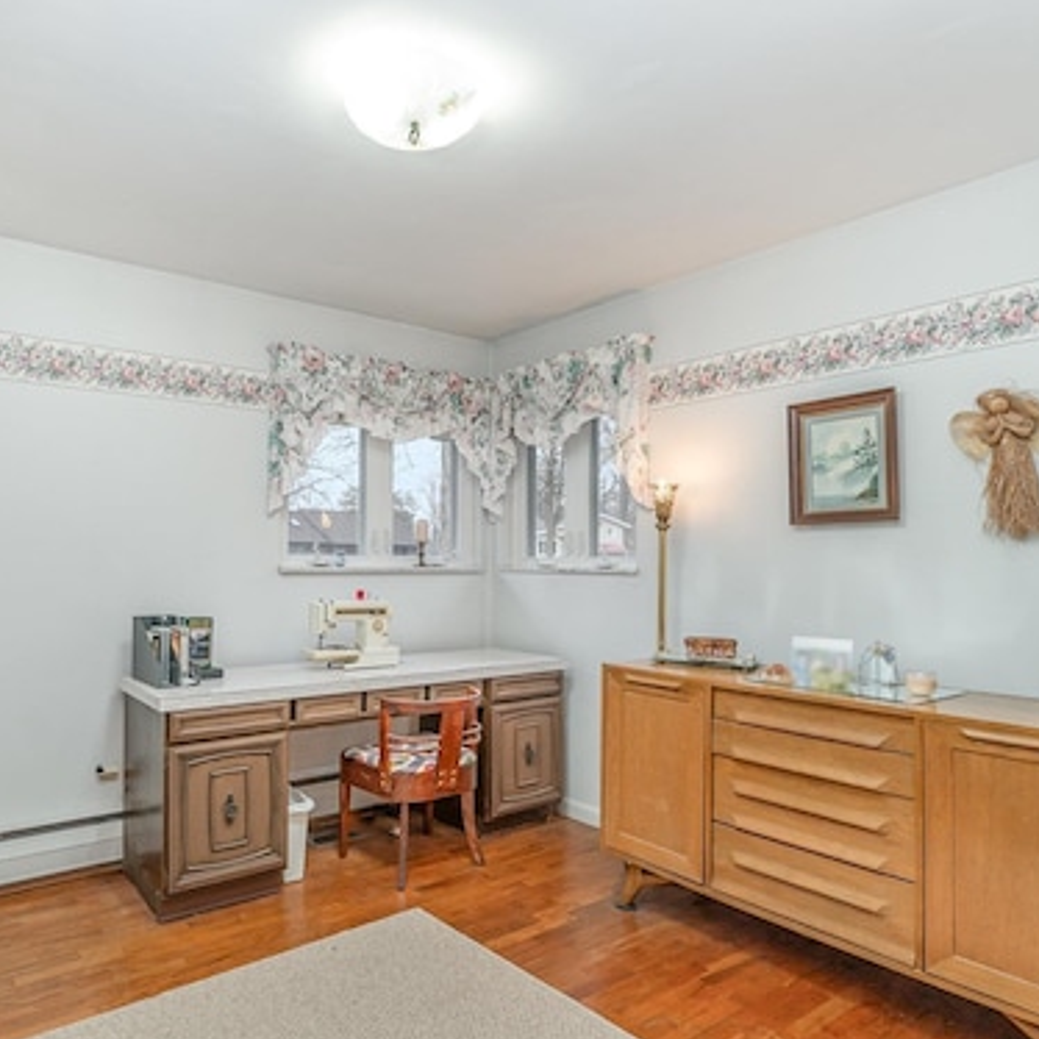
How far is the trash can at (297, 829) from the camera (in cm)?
317.3
